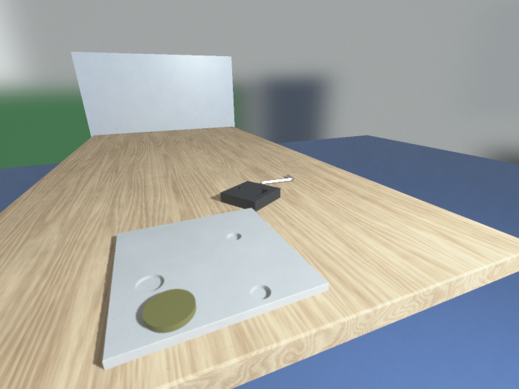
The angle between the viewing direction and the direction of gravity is 69°.
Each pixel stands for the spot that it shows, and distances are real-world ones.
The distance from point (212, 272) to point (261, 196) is 19.5 centimeters.
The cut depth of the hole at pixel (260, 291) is 0.4 centimeters.
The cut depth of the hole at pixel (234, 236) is 0.5 centimeters.
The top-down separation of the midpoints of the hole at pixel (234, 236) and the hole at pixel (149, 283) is 11.5 centimeters.
